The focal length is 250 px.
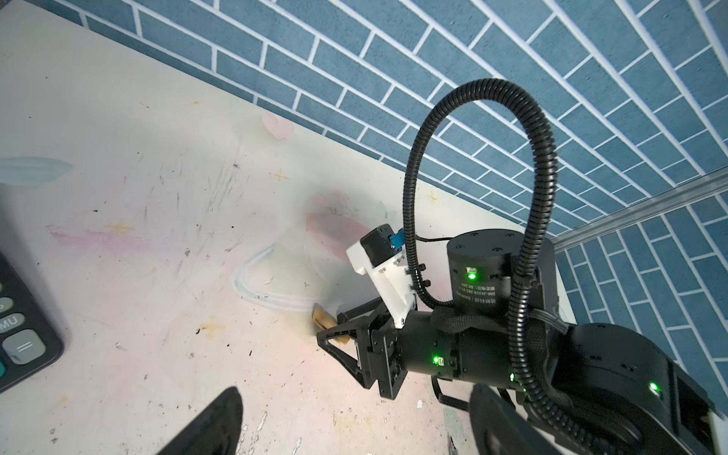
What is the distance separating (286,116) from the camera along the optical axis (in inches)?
17.51

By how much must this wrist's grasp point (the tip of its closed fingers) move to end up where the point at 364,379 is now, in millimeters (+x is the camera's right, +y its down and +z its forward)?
(10, 58, 134)

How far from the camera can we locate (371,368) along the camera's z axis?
8.67 inches

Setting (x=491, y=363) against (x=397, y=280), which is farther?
(x=397, y=280)

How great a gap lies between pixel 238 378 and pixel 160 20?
42.7 centimetres

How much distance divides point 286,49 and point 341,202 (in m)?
0.214

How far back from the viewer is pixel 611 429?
0.424 ft

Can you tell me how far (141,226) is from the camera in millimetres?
276

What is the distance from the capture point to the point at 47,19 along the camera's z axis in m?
0.315

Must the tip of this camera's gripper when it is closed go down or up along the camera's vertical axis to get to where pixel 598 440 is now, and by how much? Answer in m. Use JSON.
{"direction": "down", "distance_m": 0.041}

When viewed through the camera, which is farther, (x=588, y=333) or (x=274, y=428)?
(x=274, y=428)

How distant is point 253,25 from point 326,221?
25.6 centimetres

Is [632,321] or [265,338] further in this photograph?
[632,321]

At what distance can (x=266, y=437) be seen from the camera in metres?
0.260

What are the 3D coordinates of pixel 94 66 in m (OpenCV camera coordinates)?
(-0.322, -0.213, 0.317)

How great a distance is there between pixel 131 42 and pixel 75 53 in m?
0.066

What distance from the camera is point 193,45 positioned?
0.353m

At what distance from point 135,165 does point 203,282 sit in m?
0.152

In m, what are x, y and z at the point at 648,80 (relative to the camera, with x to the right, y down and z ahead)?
(0.433, -0.233, 0.377)

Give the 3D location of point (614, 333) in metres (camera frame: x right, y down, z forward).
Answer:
(0.170, 0.051, 0.165)

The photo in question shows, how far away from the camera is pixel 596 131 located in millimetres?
453

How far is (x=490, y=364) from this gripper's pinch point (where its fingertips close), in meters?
0.131

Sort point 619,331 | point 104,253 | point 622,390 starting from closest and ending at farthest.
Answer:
point 622,390, point 619,331, point 104,253

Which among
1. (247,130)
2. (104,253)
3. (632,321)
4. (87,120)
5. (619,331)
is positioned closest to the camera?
(619,331)

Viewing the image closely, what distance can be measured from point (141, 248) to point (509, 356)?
0.350 metres

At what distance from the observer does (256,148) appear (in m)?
0.383

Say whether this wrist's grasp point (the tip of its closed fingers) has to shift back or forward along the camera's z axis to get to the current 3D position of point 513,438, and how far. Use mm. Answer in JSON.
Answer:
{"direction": "back", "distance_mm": 26}
